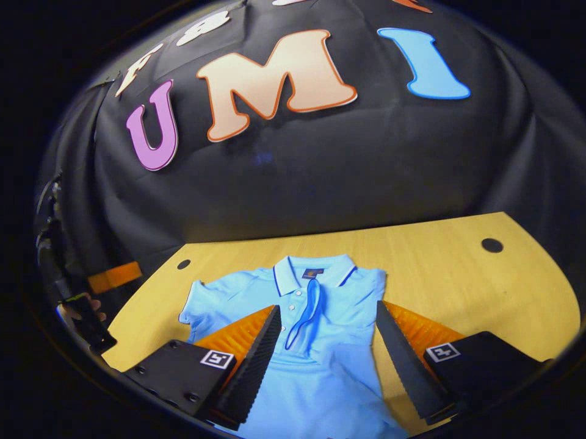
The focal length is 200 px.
### distance camera the counter at x=472, y=286
(Unit: mm)
about 196 mm

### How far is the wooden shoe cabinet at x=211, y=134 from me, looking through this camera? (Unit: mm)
not in this picture

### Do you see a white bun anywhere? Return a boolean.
false

### Compare the depth of the spot at x=402, y=310 and the shirt at x=326, y=305; which is closer to the camera?
the spot at x=402, y=310

